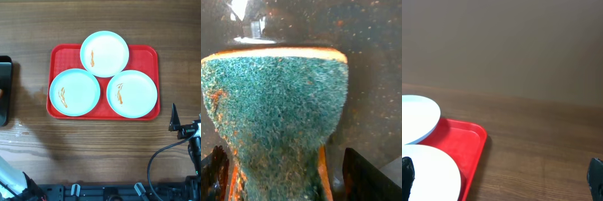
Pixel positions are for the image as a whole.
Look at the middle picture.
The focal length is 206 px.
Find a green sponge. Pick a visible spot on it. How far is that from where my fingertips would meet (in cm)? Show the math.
Where the fingertips would meet: at (283, 160), depth ~ 9.5 cm
Green sponge: at (272, 112), depth ~ 7.8 cm
Forward = object depth - fingertip depth = 7.8 - 9.5 = -1.7 cm
Right of the fingertips ~ -0.4 cm
Down from the fingertips ~ -2.4 cm
Distance = sqrt(forward**2 + right**2 + down**2) = sqrt((-1.7)**2 + (-0.4)**2 + (-2.4)**2) = 3.0 cm
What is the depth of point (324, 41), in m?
0.10
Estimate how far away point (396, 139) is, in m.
0.12
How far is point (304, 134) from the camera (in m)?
0.08
